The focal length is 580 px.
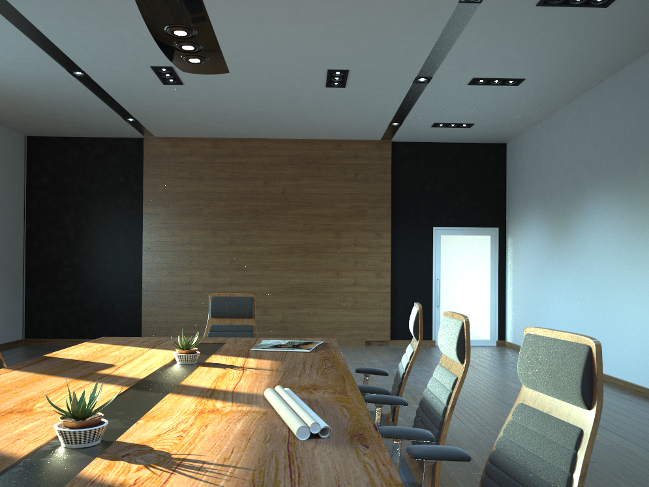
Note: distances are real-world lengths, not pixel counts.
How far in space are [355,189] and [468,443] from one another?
6590 mm

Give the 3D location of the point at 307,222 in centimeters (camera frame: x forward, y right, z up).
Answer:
(1038, -30, 37)

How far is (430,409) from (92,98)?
23.8 feet

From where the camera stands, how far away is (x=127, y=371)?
113 inches

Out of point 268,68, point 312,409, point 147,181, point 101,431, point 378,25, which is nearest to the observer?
point 101,431

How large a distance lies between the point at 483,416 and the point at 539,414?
12.0 feet

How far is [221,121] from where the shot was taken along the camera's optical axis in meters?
9.31

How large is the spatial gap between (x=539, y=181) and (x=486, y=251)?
1860 millimetres

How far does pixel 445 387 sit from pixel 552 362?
2.65 feet

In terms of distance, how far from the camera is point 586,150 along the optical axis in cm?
766

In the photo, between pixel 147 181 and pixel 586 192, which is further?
pixel 147 181

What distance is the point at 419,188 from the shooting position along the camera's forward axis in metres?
10.6

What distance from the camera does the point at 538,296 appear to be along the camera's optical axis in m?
9.08

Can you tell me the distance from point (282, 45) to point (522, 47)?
100 inches

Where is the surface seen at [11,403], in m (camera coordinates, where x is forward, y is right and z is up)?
(2.15, -1.18, -0.60)

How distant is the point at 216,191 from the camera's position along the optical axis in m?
10.4

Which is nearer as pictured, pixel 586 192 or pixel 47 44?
pixel 47 44

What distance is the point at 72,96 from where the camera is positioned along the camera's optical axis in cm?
807

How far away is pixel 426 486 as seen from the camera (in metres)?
2.01

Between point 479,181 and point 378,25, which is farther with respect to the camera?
point 479,181

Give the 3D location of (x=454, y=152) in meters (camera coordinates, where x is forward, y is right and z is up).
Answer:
(10.64, 2.38, 1.65)

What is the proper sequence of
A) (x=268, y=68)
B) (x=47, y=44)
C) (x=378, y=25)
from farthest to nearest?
(x=268, y=68)
(x=47, y=44)
(x=378, y=25)

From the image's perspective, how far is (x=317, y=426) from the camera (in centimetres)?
172
